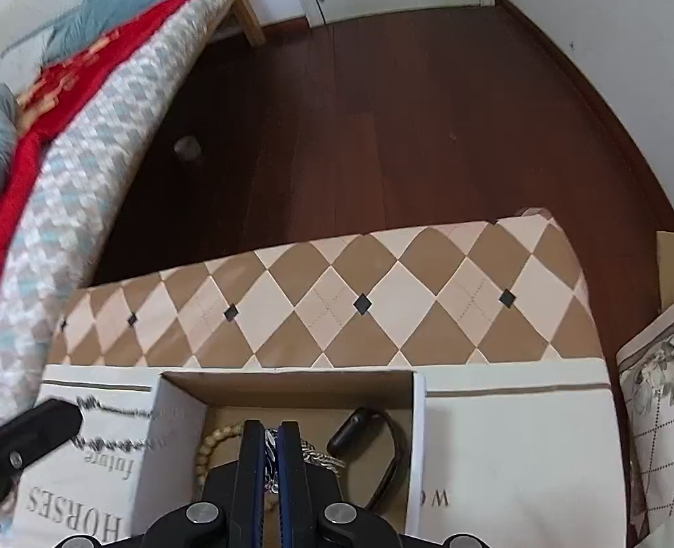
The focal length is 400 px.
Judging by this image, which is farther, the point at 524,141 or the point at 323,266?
the point at 524,141

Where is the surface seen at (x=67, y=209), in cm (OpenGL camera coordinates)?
(-43.4, 12.2, -55.3)

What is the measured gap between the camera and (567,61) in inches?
43.94

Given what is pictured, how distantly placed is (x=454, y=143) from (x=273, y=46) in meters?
1.151

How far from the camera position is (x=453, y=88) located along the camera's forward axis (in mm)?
1220

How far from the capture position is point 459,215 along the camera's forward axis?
3.051 ft

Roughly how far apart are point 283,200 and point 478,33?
3.908 ft

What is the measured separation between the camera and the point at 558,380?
0.263m

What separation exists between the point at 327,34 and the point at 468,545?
1.988 metres

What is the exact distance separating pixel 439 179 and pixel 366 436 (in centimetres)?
85.4

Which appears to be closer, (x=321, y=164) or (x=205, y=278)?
(x=205, y=278)

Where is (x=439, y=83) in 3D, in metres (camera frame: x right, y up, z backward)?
(0.368, 0.654, -1.249)

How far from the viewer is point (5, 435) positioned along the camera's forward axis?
10.6 centimetres

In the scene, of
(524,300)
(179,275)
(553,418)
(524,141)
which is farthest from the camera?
(524,141)

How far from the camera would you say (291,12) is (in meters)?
1.711

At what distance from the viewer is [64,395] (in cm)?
35.2

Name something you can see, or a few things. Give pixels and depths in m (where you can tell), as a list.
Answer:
- bed (24, 160): 0.587 m
- open cardboard box (418, 448): 0.196 m
- wooden bead bracelet (213, 442)
- black band (371, 457)

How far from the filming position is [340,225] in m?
0.989
